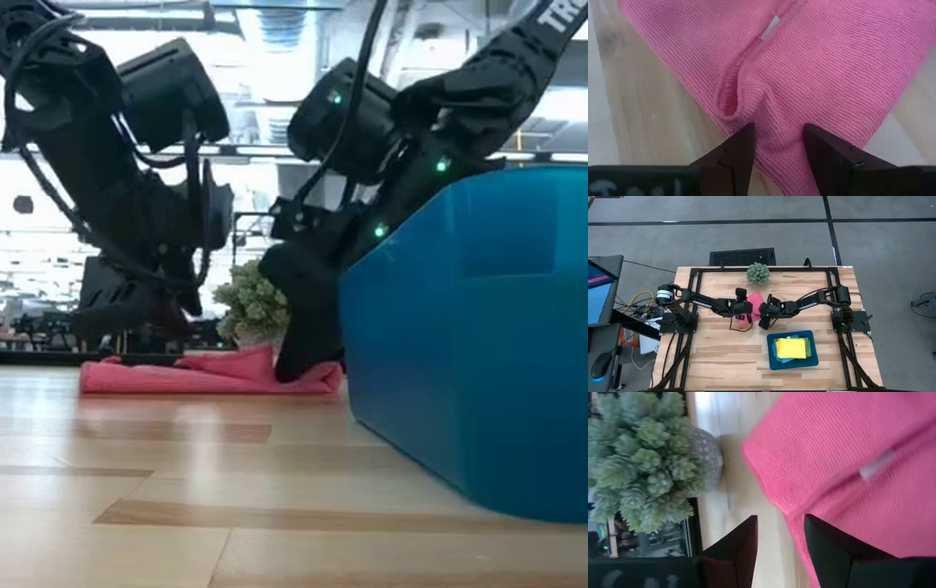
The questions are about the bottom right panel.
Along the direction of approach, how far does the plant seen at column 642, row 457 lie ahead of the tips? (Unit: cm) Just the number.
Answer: 4.6
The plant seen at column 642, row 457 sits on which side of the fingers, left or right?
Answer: left
